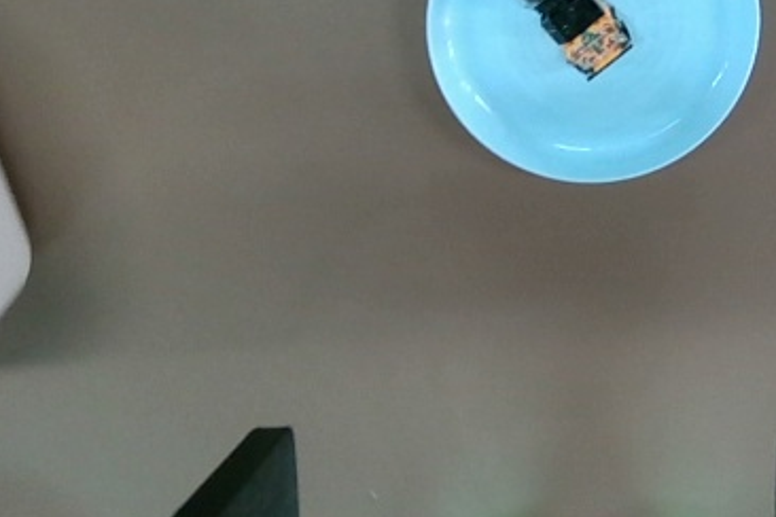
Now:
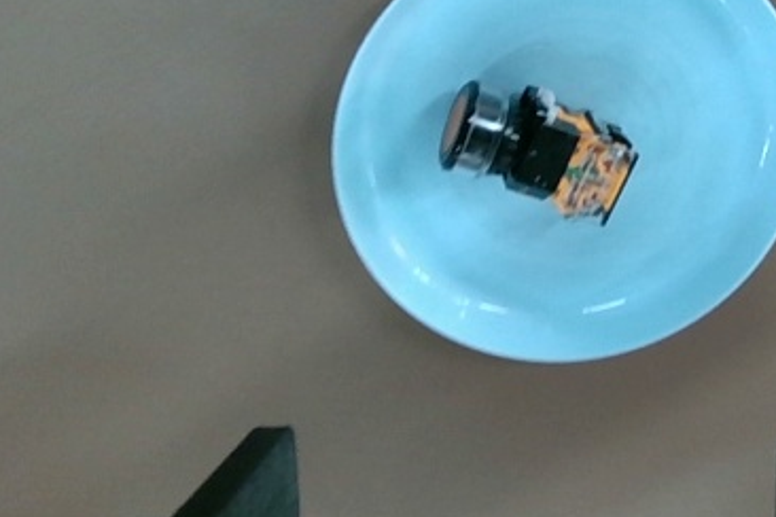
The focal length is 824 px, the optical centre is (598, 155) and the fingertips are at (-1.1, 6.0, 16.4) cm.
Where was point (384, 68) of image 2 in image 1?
out of view
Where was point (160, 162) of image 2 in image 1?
out of view
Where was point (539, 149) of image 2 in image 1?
[575, 8]
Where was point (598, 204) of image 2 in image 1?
[591, 65]
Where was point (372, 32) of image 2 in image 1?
out of view
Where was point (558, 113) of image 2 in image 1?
out of view
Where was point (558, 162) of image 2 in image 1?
[582, 23]
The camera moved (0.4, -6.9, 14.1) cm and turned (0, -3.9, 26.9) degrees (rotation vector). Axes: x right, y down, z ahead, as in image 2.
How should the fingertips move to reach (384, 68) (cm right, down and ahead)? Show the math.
Match in image 1: out of view, so can't triangulate
Depth by eye: about 30.1 cm
Right of the camera = (x - centre x) * depth / focal length = (384 - 598) * 30.1 / 824 = -7.8 cm
Down from the camera = (y - centre y) * depth / focal length = (68 - 155) * 30.1 / 824 = -3.2 cm
Offset = (right, down, depth) - fingertips = (-7.8, -3.2, 30.1) - (-1.1, 6.0, 16.4) = (-6.7, -9.2, 13.7) cm
Between the fingers? no
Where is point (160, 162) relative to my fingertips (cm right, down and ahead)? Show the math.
Match in image 1: out of view, so can't triangulate
Depth by eye: about 30.5 cm
Right of the camera: about -16.4 cm
Down from the camera: about 0.2 cm
Offset = (right, down, depth) - fingertips = (-16.4, 0.2, 30.5) - (-1.1, 6.0, 16.4) = (-15.3, -5.8, 14.1) cm
Between the fingers? no
